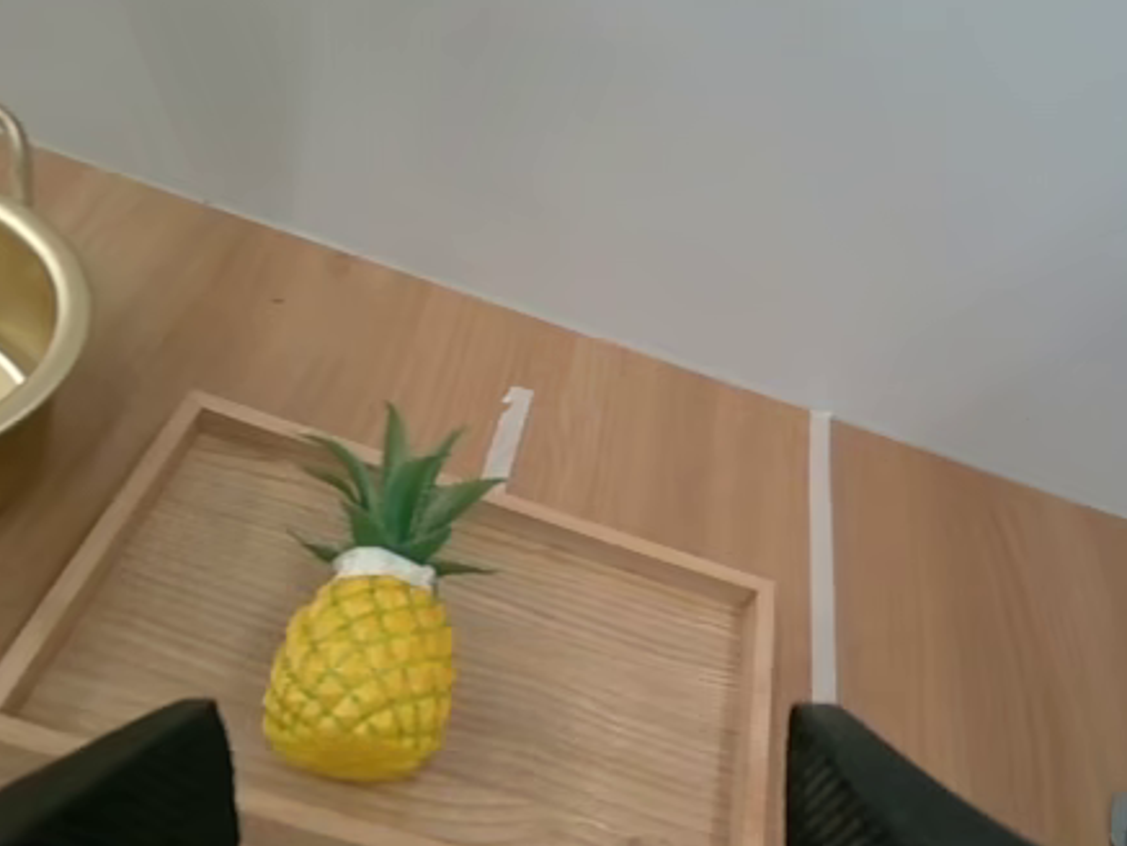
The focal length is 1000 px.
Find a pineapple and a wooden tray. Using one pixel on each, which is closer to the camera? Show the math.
Pineapple: pixel (362, 682), depth: about 30.5 cm
Wooden tray: pixel (591, 798), depth: about 36.2 cm
Comparison: 30.5 < 36.2
Closer to the camera: pineapple
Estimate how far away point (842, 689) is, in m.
0.440
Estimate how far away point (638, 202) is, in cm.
49.2
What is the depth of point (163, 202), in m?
0.511
